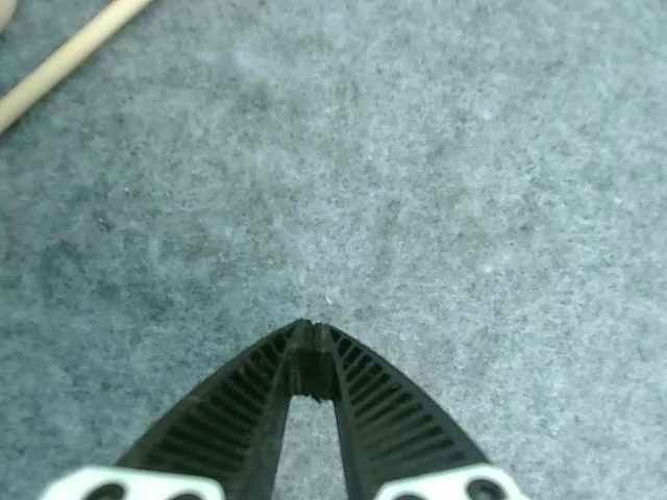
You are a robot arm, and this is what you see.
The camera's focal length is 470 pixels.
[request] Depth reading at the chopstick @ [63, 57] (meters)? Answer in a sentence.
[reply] I'd say 0.131 metres.
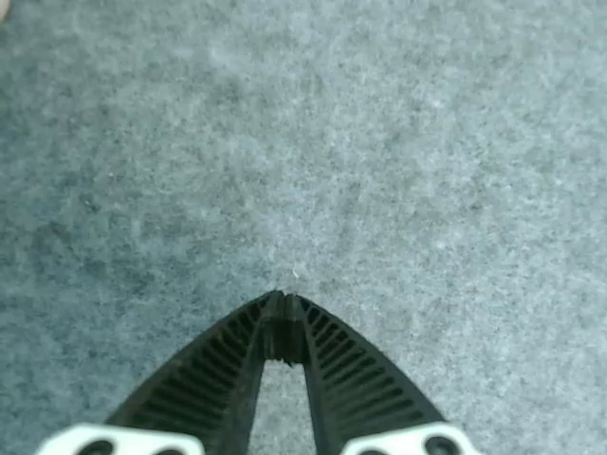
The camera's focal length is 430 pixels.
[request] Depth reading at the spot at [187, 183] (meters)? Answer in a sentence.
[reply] I'd say 0.135 metres.
